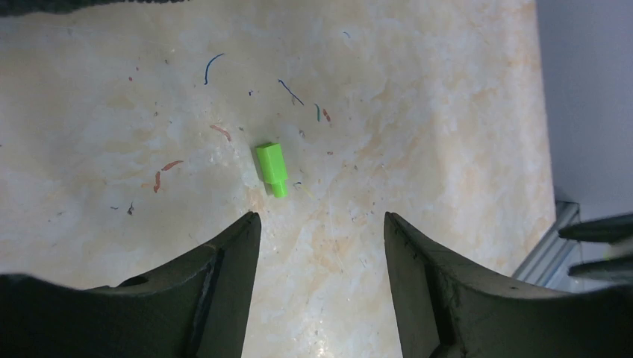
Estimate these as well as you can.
- the green pen cap at 271,168 z distance from camera (meters): 0.204
- measured depth of the spot at 22,84 (meters): 0.142
- distance from camera to the spot at 451,179 (meters): 0.333
- Distance (the green pen cap at 271,168, the spot at 277,133) (meters): 0.026
- nearer to lens (the spot at 277,133 / the spot at 248,266): spot at 248,266
